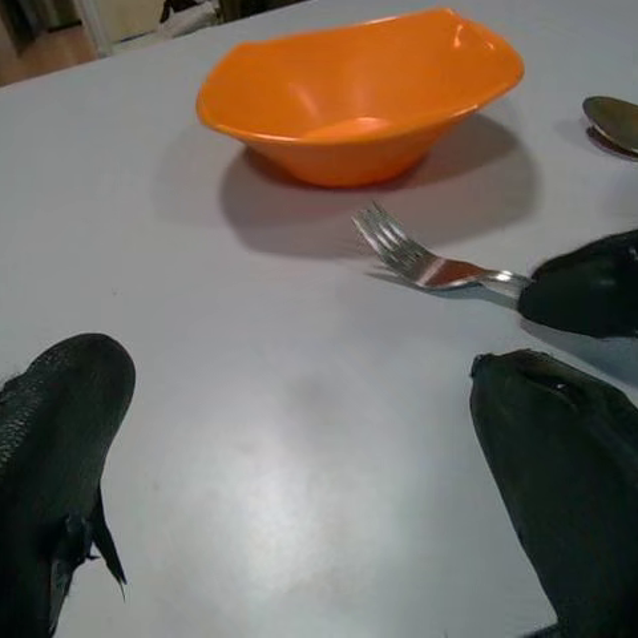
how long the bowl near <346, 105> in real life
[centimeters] About 16.5 cm.
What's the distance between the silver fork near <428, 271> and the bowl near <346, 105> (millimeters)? About 149 mm.
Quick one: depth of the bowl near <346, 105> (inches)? About 13.6 in.
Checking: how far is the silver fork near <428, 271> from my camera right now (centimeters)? About 25.7 cm.
